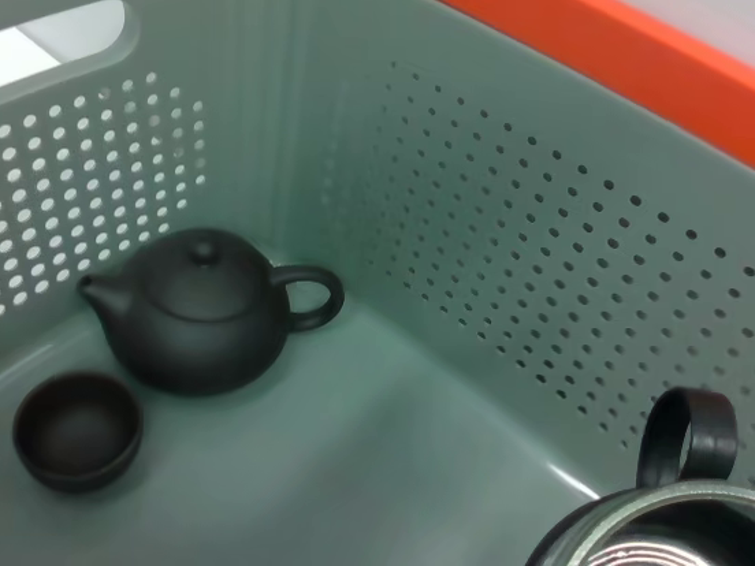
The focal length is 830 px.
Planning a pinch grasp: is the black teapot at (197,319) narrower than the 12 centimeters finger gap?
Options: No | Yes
Yes
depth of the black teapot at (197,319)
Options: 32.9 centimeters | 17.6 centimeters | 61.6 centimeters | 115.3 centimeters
32.9 centimeters
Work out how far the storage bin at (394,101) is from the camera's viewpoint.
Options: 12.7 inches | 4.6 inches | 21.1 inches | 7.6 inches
12.7 inches
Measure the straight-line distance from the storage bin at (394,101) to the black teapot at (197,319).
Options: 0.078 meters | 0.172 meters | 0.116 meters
0.116 meters
